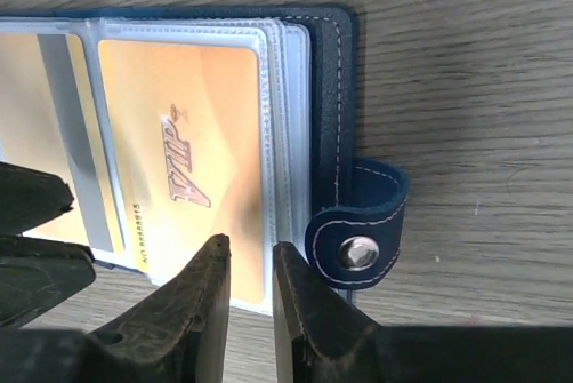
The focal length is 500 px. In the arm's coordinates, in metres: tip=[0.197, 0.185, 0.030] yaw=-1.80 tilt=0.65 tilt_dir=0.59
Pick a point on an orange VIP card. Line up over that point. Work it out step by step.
Orange VIP card: pixel (180, 87)
Where the gripper would land: (259, 241)
Gap right in the picture ≈ -0.026 m
Gap up in the picture ≈ 0.045 m
Picture right, in the arm's axes = (cos(yaw), sin(yaw)) = (cos(-1.80), sin(-1.80)) = (-0.227, -0.974)
Picture up, in the arm's axes = (-sin(yaw), cos(yaw)) = (0.974, -0.227)
Move = gap right * picture right + gap up * picture up = -0.026 * (-0.227, -0.974) + 0.045 * (0.974, -0.227) = (0.050, 0.015) m
New position = tip + move = (0.197, 0.185) + (0.050, 0.015) = (0.247, 0.200) m
Distance to move = sqrt(0.050^2 + 0.015^2) = 0.052 m
Lined up before moving (within 0.02 m)? 0.052 >= 0.02, so no
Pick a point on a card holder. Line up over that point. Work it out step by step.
Card holder: pixel (312, 32)
Where the gripper would land: (259, 241)
Gap right in the picture ≈ 0.012 m
Gap up in the picture ≈ 0.063 m
Picture right, in the arm's axes = (cos(yaw), sin(yaw)) = (cos(-1.80), sin(-1.80)) = (-0.227, -0.974)
Picture up, in the arm's axes = (-sin(yaw), cos(yaw)) = (0.974, -0.227)
Move = gap right * picture right + gap up * picture up = 0.012 * (-0.227, -0.974) + 0.063 * (0.974, -0.227) = (0.059, -0.026) m
New position = tip + move = (0.197, 0.185) + (0.059, -0.026) = (0.256, 0.159) m
Distance to move = sqrt(0.059^2 + (-0.026)^2) = 0.064 m
Lined up before moving (within 0.02 m)? 0.064 >= 0.02, so no
